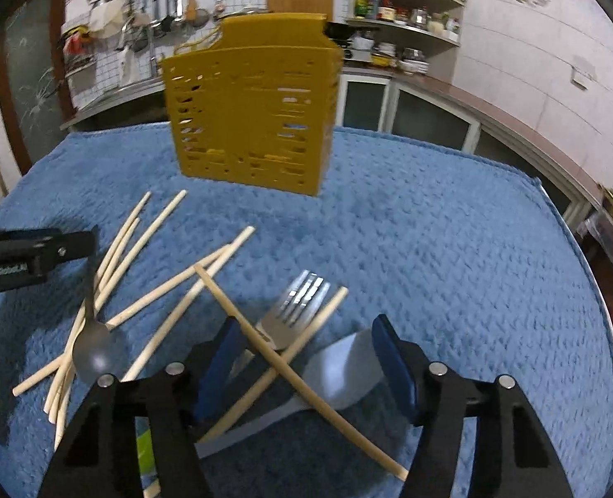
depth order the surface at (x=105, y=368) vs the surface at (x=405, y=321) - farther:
surface at (x=405, y=321)
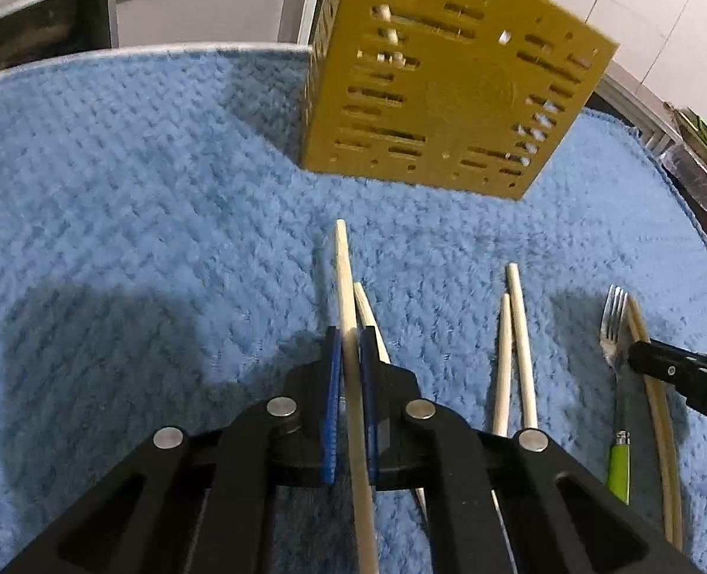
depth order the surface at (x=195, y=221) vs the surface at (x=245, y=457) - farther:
surface at (x=195, y=221)
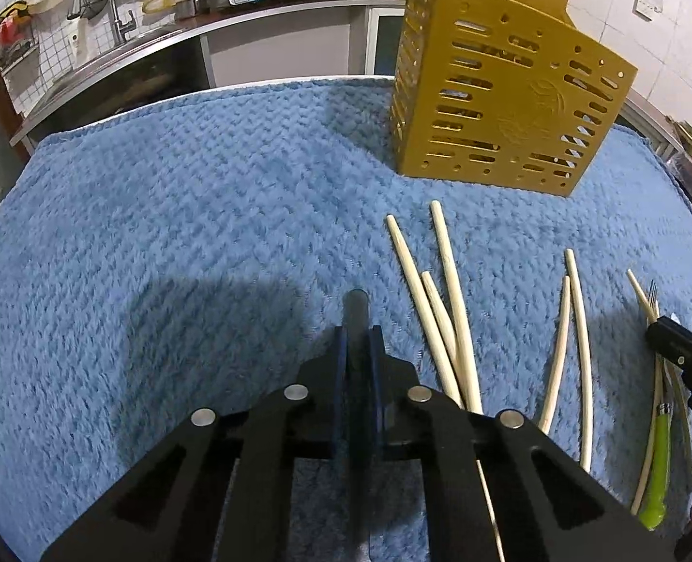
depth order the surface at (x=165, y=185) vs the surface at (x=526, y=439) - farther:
surface at (x=165, y=185)
